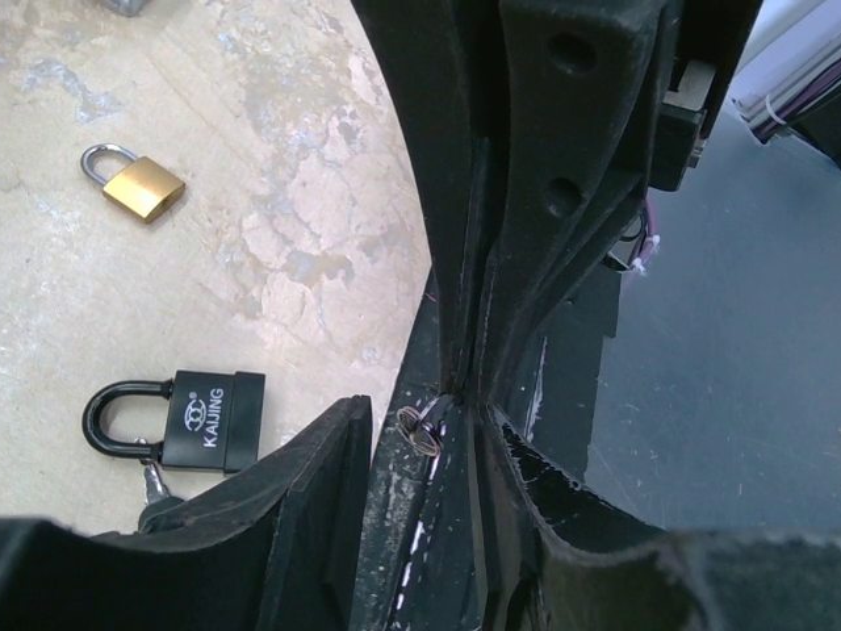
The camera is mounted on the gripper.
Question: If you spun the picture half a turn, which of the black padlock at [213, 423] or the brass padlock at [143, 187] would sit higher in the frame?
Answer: The black padlock

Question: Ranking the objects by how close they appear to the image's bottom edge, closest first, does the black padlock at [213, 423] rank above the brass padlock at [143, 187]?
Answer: Yes

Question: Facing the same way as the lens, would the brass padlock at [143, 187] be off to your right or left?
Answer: Left

